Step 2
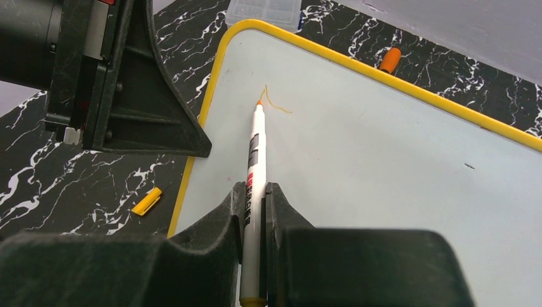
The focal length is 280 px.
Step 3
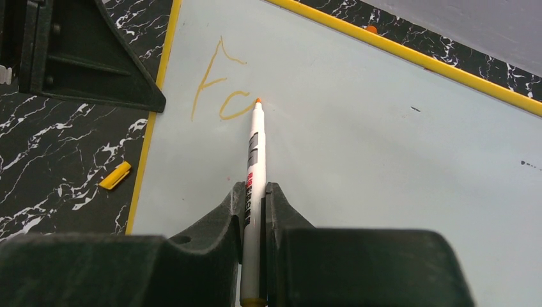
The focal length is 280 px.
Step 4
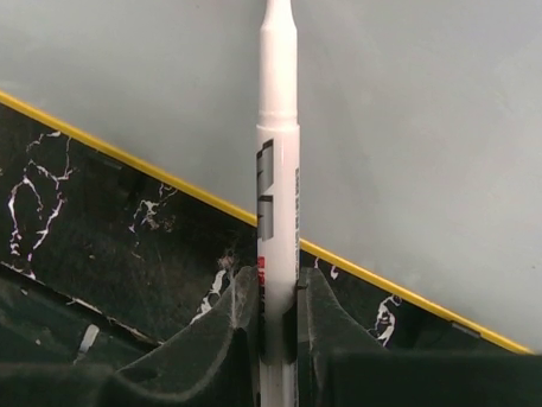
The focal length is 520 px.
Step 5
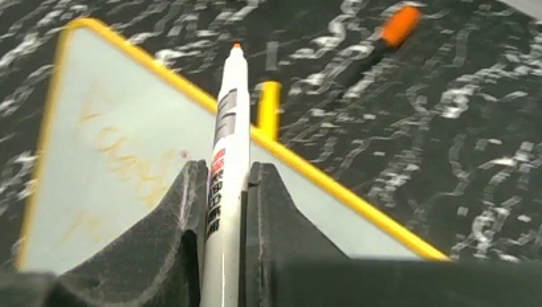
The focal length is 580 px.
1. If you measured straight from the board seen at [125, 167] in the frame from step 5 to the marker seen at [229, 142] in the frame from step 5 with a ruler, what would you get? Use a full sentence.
The board seen at [125, 167] in the frame from step 5 and the marker seen at [229, 142] in the frame from step 5 sit about 282 mm from each other.
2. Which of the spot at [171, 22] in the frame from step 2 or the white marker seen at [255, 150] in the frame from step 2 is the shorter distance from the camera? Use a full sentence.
Looking at the spot at [171, 22] in the frame from step 2 and the white marker seen at [255, 150] in the frame from step 2, what sits nearer the lens is the white marker seen at [255, 150] in the frame from step 2.
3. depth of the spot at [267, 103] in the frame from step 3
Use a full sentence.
The z-distance from the camera to the spot at [267, 103] in the frame from step 3 is 186 mm.
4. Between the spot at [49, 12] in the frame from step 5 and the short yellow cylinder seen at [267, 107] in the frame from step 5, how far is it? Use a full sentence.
From the short yellow cylinder seen at [267, 107] in the frame from step 5 to the spot at [49, 12] in the frame from step 5 it is 346 mm.
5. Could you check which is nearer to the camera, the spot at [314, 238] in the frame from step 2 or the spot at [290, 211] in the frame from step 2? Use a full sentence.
Between the spot at [314, 238] in the frame from step 2 and the spot at [290, 211] in the frame from step 2, the one closer to the camera is the spot at [314, 238] in the frame from step 2.
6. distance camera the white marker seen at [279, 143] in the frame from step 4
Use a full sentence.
The estimated depth of the white marker seen at [279, 143] in the frame from step 4 from the camera is 110 mm.
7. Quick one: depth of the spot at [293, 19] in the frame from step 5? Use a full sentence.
The image puts the spot at [293, 19] in the frame from step 5 at a depth of 730 mm.
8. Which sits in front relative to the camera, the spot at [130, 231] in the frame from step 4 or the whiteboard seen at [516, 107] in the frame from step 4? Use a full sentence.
In the comparison between the spot at [130, 231] in the frame from step 4 and the whiteboard seen at [516, 107] in the frame from step 4, the closer to the camera is the whiteboard seen at [516, 107] in the frame from step 4.
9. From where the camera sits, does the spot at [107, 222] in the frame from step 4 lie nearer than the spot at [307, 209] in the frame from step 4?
no
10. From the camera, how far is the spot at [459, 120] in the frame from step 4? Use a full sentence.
The range from the camera to the spot at [459, 120] in the frame from step 4 is 118 mm.
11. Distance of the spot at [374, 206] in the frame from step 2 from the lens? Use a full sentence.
The distance from the camera to the spot at [374, 206] in the frame from step 2 comes out to 176 mm.
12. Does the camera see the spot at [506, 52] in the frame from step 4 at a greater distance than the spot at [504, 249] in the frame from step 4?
no
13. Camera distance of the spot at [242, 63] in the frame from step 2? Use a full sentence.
The distance from the camera to the spot at [242, 63] in the frame from step 2 comes out to 186 mm.
